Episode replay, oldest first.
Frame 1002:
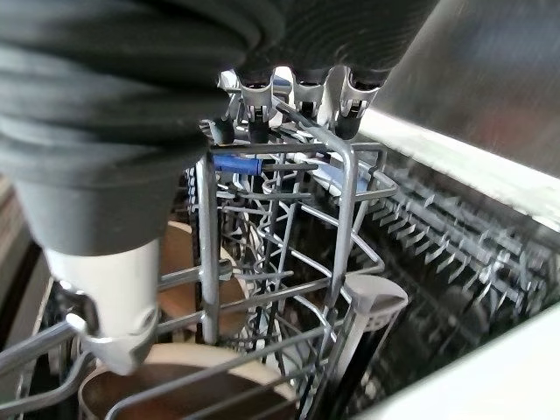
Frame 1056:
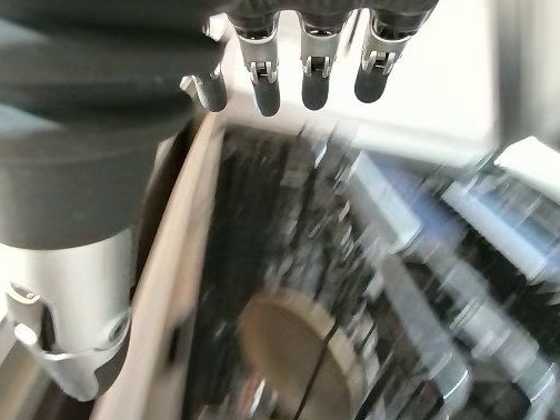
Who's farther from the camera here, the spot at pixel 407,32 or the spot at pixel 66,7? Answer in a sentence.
The spot at pixel 407,32 is further away.
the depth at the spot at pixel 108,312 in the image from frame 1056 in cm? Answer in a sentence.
The depth is 8.3 cm.
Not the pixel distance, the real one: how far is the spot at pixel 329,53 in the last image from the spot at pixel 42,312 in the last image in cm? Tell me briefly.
Approximately 14.1 cm.
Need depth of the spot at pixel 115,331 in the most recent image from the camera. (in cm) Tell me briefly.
About 8.8 cm.
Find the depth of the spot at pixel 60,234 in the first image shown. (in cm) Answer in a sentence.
I'd estimate 6.4 cm.
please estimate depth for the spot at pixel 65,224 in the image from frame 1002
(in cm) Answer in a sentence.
The depth is 6.2 cm.
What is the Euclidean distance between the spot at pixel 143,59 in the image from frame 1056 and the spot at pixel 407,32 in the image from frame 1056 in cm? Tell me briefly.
9.9 cm or so.
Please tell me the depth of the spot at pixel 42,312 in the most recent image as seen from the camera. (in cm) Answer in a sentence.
It's 7.6 cm away.
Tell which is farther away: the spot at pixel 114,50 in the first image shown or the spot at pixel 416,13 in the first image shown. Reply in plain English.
The spot at pixel 416,13 in the first image shown, by depth.
